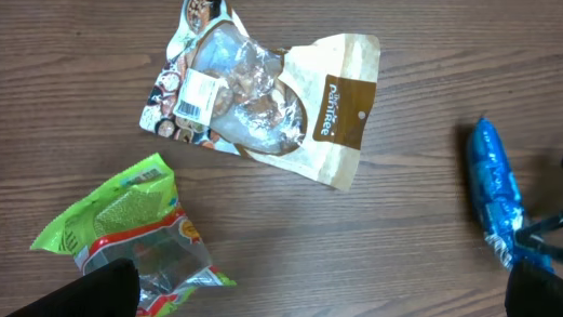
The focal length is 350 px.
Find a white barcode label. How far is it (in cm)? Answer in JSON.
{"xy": [192, 109], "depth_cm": 34.4}
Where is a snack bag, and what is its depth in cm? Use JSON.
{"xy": [271, 106], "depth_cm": 35.5}
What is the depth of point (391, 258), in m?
0.397
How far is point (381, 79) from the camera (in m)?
0.405
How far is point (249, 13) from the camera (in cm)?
38.5
